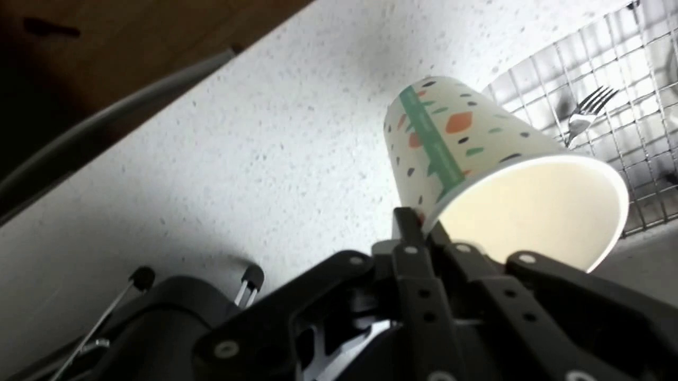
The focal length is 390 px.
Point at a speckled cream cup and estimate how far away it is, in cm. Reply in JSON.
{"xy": [516, 194], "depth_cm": 19.4}
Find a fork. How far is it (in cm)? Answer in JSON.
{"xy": [589, 107], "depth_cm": 46.9}
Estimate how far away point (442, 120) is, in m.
0.171
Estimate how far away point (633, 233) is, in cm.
55.7
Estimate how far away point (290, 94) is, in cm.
27.1
